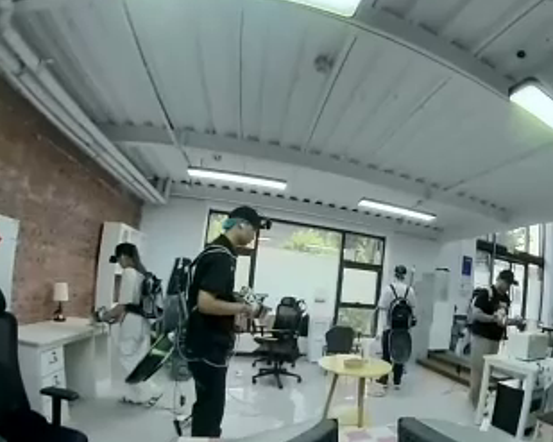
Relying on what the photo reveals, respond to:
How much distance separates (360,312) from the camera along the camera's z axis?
4.972 m

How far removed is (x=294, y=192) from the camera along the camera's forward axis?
491.2cm

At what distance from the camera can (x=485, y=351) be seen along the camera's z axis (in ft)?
7.037

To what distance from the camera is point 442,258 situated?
16.191 feet

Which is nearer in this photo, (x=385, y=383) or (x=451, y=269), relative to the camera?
(x=385, y=383)

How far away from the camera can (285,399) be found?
264.6cm

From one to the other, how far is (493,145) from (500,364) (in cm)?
224.7

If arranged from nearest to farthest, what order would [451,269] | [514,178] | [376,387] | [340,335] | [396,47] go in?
[396,47], [514,178], [376,387], [340,335], [451,269]

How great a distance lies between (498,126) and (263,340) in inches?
145.02

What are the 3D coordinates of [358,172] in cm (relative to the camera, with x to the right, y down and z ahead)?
(99.5, -63.4, 335.1)

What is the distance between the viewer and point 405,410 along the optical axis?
224.4cm

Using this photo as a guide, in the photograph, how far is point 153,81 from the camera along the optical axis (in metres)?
2.479

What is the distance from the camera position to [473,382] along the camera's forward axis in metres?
2.178

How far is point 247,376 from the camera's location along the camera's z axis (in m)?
3.404

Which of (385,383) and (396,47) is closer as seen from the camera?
(396,47)

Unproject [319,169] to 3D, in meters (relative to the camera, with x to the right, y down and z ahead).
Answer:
(0.493, -0.631, 3.307)

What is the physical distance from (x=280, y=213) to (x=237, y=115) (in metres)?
2.675

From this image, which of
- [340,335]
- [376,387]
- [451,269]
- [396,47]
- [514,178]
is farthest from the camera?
[451,269]

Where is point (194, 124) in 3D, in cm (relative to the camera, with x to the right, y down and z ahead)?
(-92.8, -107.6, 316.6)

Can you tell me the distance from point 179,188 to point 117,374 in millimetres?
3226

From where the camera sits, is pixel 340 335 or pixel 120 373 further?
pixel 340 335

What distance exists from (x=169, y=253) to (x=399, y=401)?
438.2 cm

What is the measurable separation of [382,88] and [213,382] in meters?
2.457
